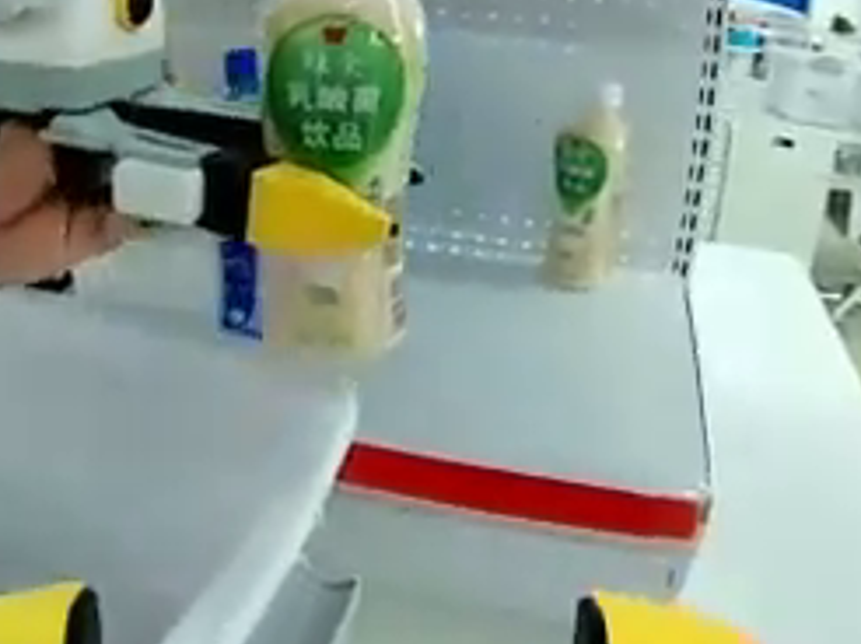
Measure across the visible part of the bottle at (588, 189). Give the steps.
Physical size ≈ 15.7 cm
Edge pixels: (582, 289), (594, 104)
Size in pixels = sqrt((594 - 582)^2 + (289 - 104)^2) = 185 px
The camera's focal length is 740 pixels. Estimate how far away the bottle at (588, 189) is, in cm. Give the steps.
Distance from the camera = focal length * physical size / size in pixels = 740 * 15.7 / 185 = 62.8 cm
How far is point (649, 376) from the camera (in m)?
0.486
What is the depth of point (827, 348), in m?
0.816
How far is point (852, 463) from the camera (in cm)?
60.1
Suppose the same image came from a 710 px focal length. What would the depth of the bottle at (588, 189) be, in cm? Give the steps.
Distance from the camera = focal length * physical size / size in pixels = 710 * 15.7 / 185 = 60.3 cm
